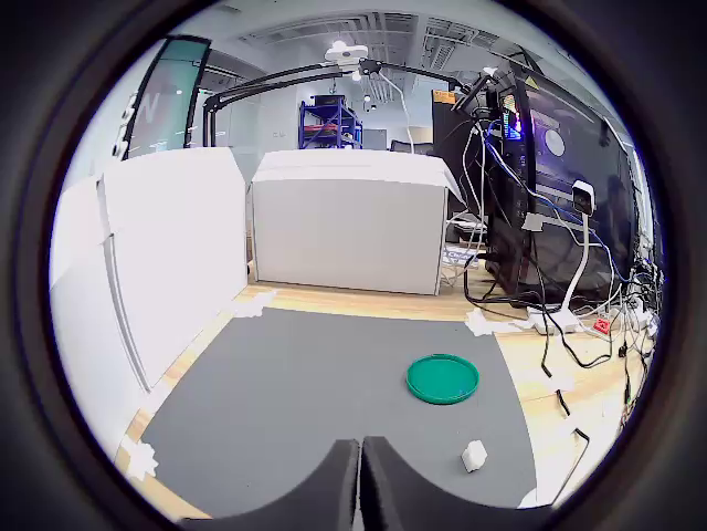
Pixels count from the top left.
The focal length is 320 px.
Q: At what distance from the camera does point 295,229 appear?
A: 52.8 cm
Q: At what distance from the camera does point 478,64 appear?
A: 263.3 cm
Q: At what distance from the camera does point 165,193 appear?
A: 28.6 cm
